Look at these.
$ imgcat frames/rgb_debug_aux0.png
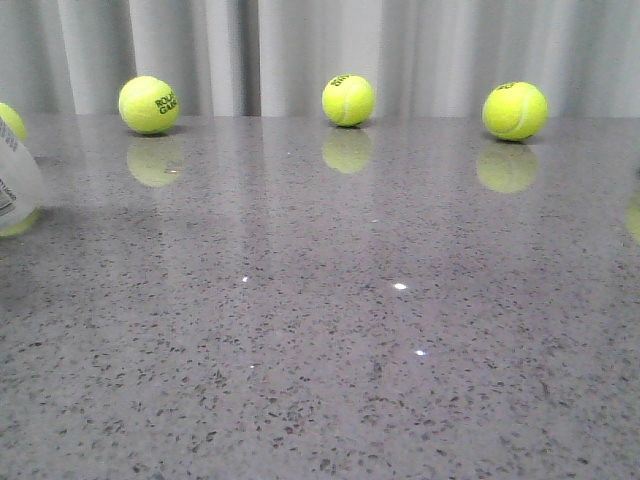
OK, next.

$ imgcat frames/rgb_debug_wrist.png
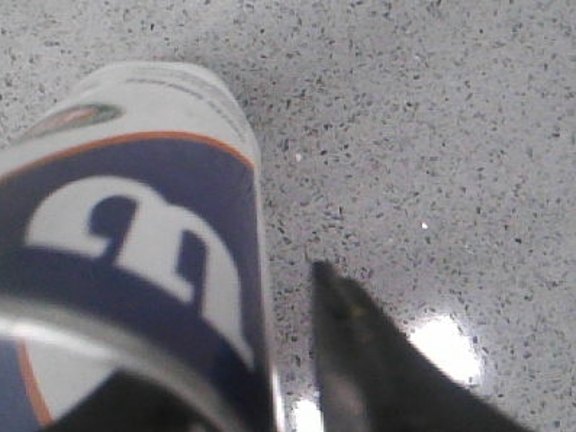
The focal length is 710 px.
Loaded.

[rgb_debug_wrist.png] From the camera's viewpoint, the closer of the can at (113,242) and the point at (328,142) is the can at (113,242).
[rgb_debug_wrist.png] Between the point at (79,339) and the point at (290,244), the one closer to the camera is the point at (79,339).
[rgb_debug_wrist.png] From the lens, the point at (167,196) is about 12 cm away.
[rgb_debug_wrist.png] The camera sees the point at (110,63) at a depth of 29 cm.
